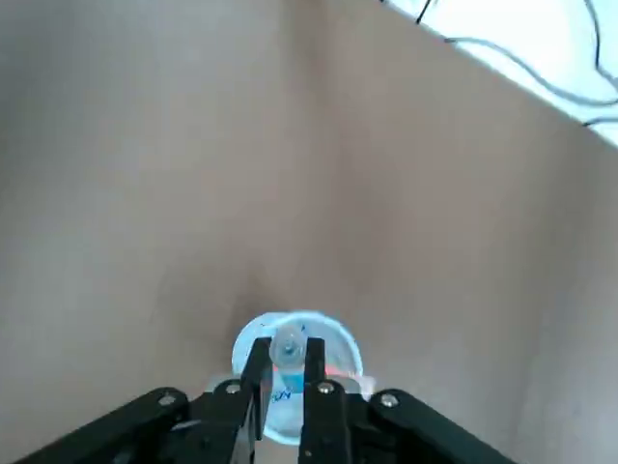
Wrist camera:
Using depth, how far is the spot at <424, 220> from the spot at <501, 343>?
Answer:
Approximately 17.0 centimeters.
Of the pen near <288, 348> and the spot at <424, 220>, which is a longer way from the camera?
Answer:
The spot at <424, 220>.
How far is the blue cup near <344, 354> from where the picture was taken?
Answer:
Approximately 21.8 centimeters.
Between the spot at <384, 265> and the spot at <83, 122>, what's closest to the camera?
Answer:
The spot at <83, 122>.
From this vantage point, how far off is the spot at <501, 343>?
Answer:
Approximately 43.3 centimeters.
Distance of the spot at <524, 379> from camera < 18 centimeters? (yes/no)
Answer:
No.
